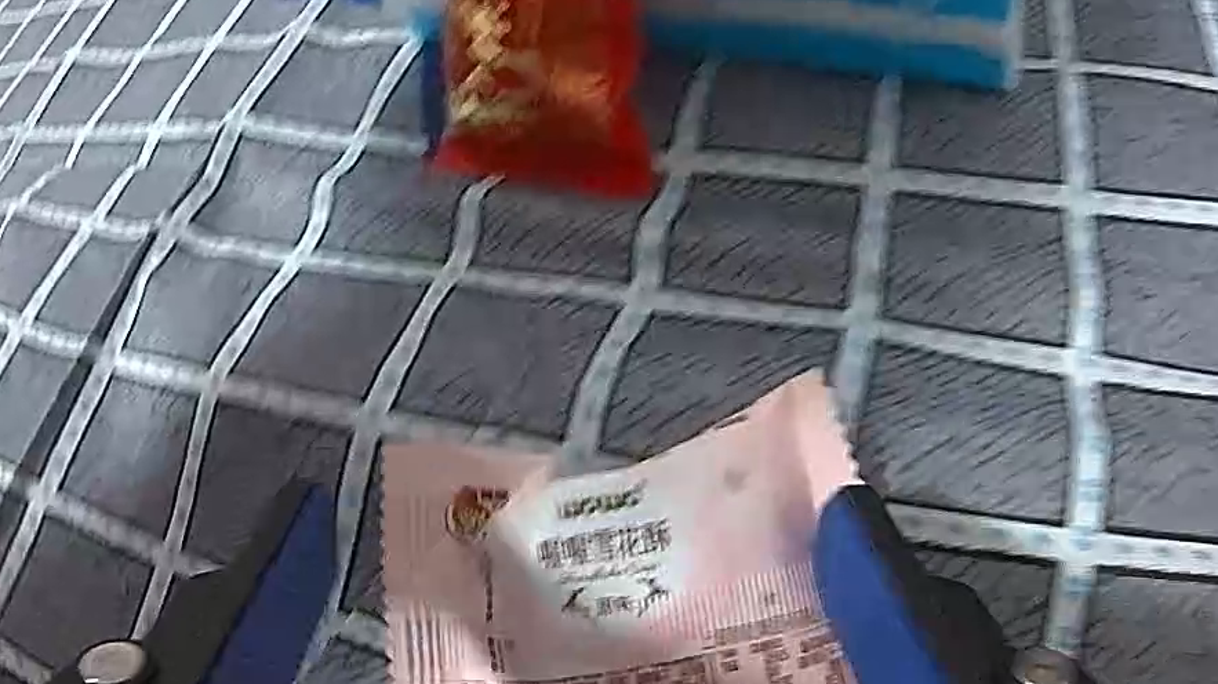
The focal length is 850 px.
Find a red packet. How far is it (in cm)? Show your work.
Location: (540, 36)
Endpoints: (443, 34), (643, 43)
Apparent span = √((643 − 443)² + (43 − 34)²) = 200 px
Physical span ≈ 4.2 cm
Depth = focal length × physical span / apparent span = 850 × 4.2 / 200 = 17.9 cm
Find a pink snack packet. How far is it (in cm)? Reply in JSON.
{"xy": [610, 588], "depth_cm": 12.8}
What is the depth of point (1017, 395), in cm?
12.9
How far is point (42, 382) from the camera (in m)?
0.188
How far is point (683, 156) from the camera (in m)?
0.179
